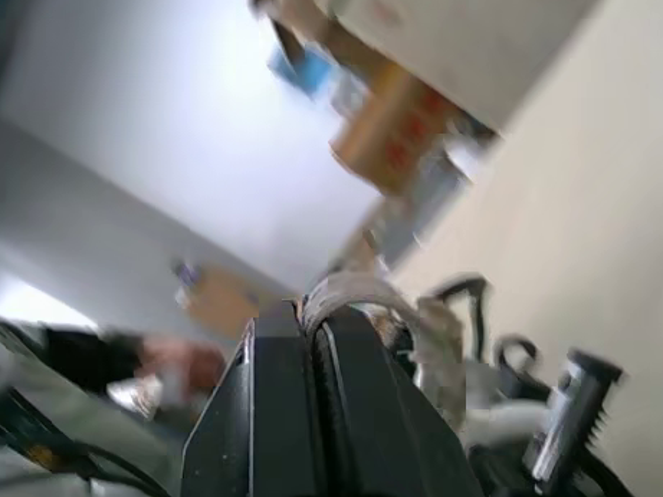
Please tell me the depth of the spot at pixel x=87, y=479 as seen from the camera.
[A] 34.0 cm [B] 19.0 cm [C] 10.6 cm [D] 61.0 cm
[A]
How far off is the spot at pixel x=552, y=423 from whoever took this picture?
[A] 8.1 cm [B] 17.2 cm
[B]
Hey, which is nearer the camera, the spot at pixel x=498, y=32 or the spot at pixel x=252, y=336?
[A] the spot at pixel x=498, y=32 [B] the spot at pixel x=252, y=336
[B]
how far away is the spot at pixel x=252, y=336 from the spot at pixel x=286, y=408
1.7 cm.
Please report the distance between the lens and the spot at pixel x=259, y=341.
[A] 7.5 cm [B] 2.0 cm [C] 3.8 cm
[A]
i need the depth for the spot at pixel x=286, y=408
[A] 1.4 cm [B] 3.9 cm [C] 2.4 cm [D] 6.4 cm
[D]
